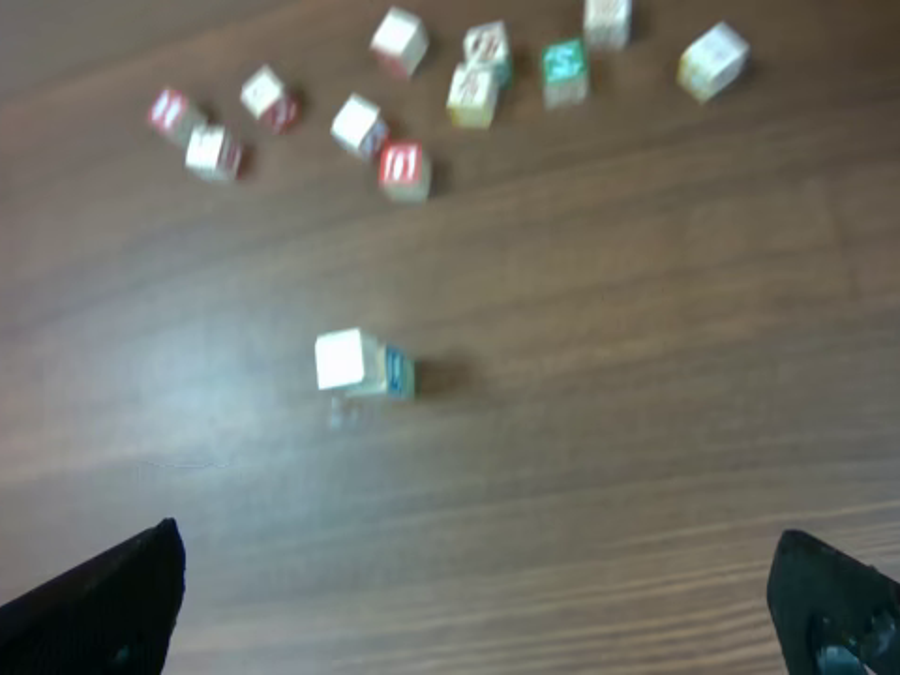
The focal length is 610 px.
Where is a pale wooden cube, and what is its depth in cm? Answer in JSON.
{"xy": [359, 128], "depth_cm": 47.3}
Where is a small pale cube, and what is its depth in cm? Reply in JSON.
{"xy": [717, 55], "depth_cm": 42.4}
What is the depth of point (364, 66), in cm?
52.1
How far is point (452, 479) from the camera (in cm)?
43.1
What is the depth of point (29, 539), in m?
0.495
